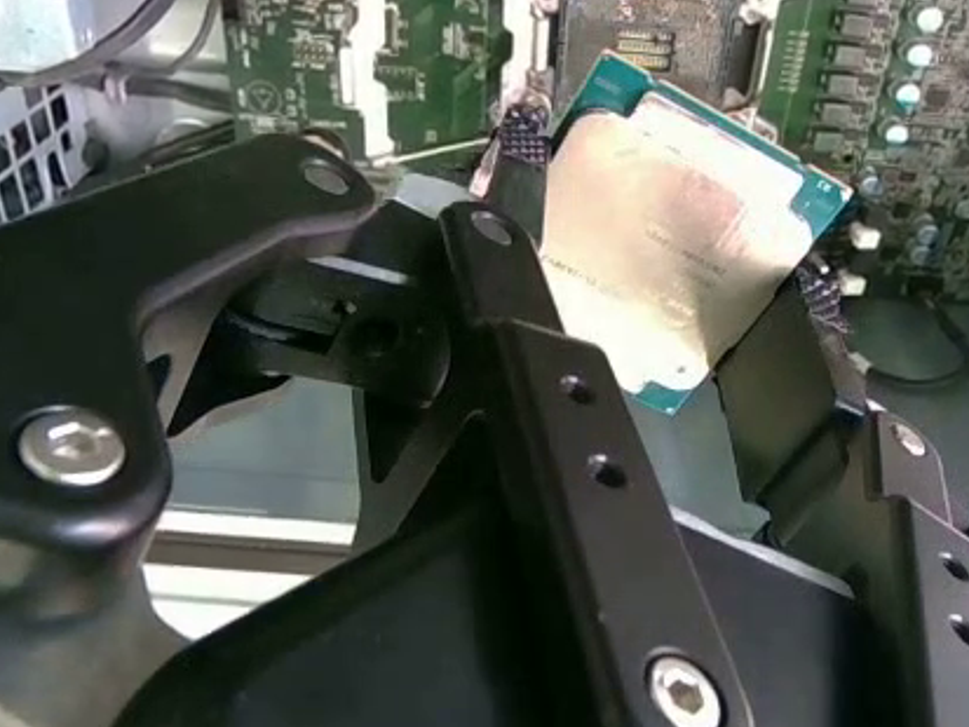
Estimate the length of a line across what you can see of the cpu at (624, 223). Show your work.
Real size ≈ 4.1 cm
Edges: (546, 178), (765, 306)
Apparent size = √((765 - 546)² + (306 - 178)²) = 254 px
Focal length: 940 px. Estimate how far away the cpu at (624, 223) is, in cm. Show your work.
Distance from the camera = focal length · real size / apparent size = 940 · 4.1 / 254 = 15.2 cm
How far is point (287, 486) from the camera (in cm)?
24.5
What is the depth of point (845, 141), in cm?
33.4
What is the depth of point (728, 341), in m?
0.154
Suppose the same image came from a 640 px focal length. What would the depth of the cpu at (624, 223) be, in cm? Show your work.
Distance from the camera = focal length · real size / apparent size = 640 · 4.1 / 254 = 10.3 cm
